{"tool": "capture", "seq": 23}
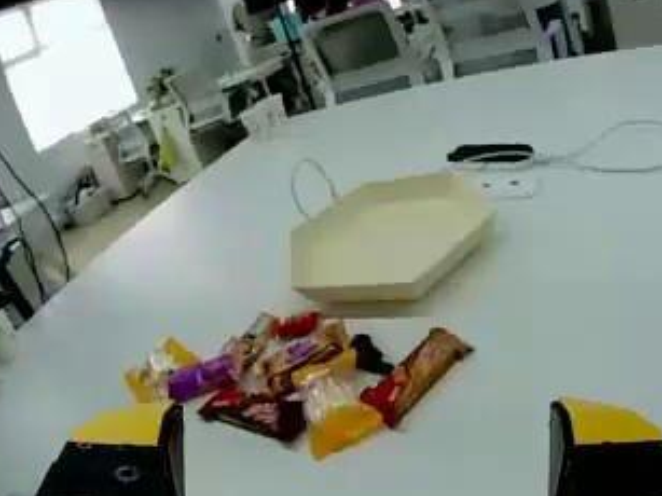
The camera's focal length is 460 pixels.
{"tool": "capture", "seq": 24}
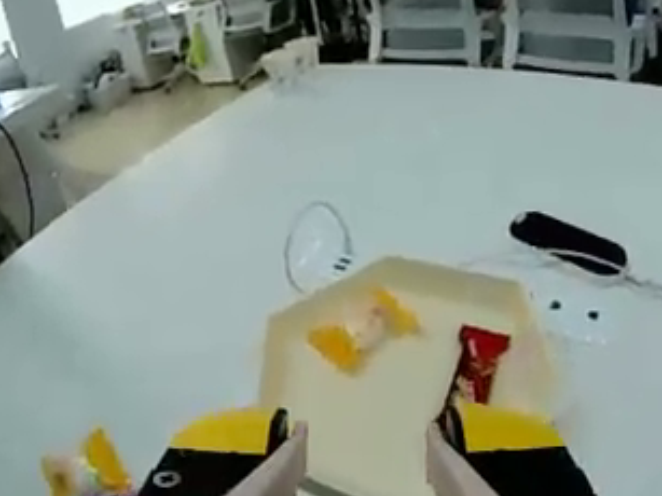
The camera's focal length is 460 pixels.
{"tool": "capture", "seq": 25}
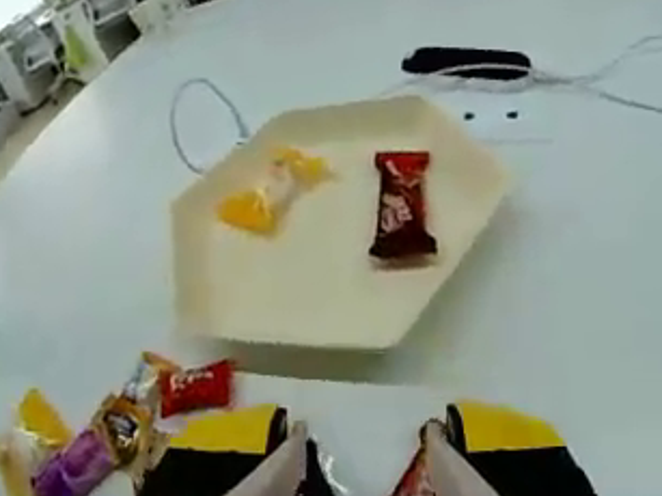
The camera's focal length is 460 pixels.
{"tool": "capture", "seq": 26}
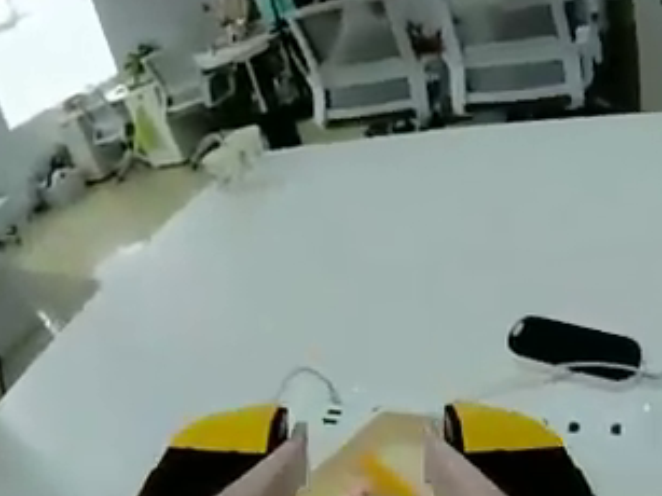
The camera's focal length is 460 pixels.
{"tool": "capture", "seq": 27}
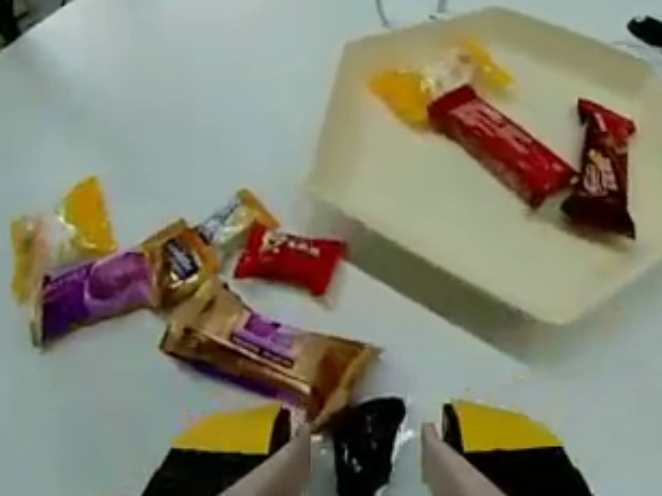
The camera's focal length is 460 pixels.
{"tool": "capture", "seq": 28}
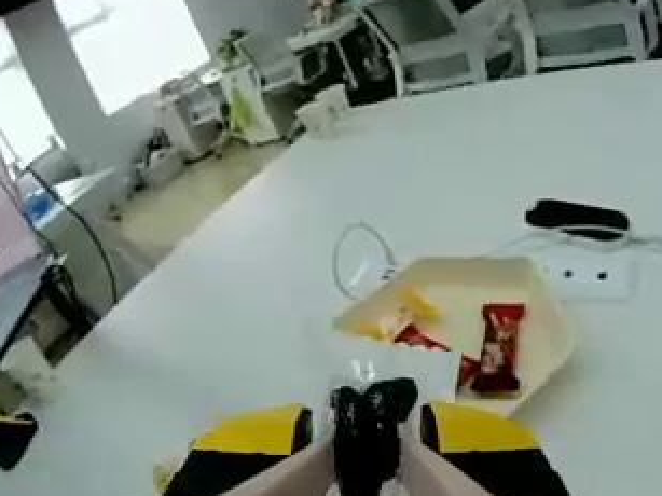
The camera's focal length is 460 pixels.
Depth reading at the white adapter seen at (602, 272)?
roughly 36.0 cm
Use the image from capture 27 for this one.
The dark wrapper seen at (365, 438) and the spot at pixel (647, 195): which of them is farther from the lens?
the spot at pixel (647, 195)
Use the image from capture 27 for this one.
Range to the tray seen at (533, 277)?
roughly 17.9 cm
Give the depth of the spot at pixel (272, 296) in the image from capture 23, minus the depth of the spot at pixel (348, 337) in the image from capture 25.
23.6 cm
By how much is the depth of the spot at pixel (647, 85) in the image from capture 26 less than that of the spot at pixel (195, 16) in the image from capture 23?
369.5 cm
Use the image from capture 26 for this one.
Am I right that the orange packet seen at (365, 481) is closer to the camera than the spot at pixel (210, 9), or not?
yes
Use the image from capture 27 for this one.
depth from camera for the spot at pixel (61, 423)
roughly 17.2 cm
